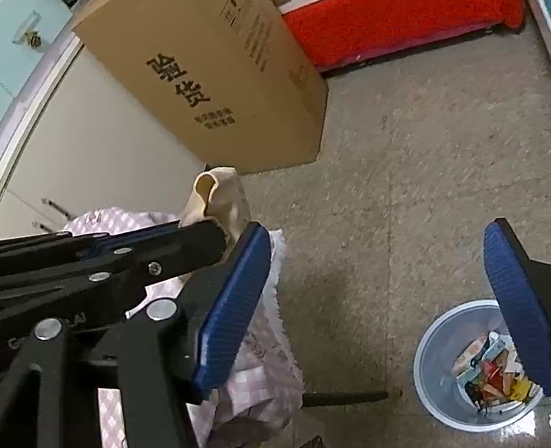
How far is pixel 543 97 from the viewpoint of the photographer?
1008mm

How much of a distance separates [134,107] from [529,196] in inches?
49.26

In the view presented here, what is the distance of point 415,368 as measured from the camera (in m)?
0.703

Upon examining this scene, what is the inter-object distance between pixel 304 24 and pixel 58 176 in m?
0.945

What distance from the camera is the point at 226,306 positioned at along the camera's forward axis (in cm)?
9.3

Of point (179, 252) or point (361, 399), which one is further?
point (361, 399)

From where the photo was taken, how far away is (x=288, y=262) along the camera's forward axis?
1.302 meters

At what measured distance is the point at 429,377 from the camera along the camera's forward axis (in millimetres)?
723

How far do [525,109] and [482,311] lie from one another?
709 mm

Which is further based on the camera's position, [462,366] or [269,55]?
[269,55]

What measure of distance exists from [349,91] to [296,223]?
1.811ft

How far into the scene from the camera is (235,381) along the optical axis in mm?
439

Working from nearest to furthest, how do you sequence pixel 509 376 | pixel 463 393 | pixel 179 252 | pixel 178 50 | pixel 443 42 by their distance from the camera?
1. pixel 179 252
2. pixel 509 376
3. pixel 463 393
4. pixel 178 50
5. pixel 443 42

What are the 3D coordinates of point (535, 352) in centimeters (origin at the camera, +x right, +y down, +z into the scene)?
(5.1, 3.0, 7.2)

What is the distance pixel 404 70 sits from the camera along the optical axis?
136.7 cm

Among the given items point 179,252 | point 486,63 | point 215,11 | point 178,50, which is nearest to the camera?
point 179,252

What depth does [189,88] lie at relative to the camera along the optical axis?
1209 mm

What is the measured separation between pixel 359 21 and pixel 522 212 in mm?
821

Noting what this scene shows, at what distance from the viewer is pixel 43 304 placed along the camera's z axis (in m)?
0.096

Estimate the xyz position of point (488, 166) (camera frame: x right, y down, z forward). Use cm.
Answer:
(59.4, -14.6, 104.5)

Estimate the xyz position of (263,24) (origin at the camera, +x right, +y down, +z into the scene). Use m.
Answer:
(-0.055, -0.603, 1.176)

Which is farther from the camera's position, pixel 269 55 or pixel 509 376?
pixel 269 55

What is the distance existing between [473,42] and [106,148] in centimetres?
130.9
